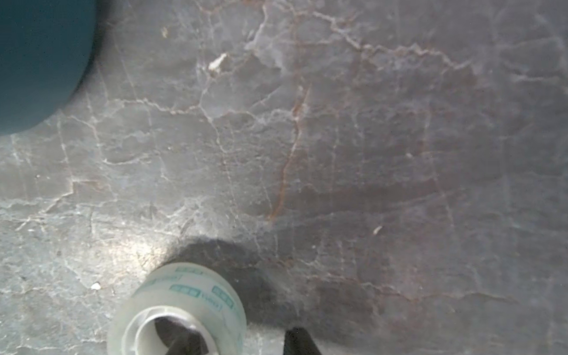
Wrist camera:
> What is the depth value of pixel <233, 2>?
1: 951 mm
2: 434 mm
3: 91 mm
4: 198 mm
3
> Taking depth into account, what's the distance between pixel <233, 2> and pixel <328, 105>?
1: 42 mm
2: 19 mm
1
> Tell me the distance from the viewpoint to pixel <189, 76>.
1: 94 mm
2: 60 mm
1
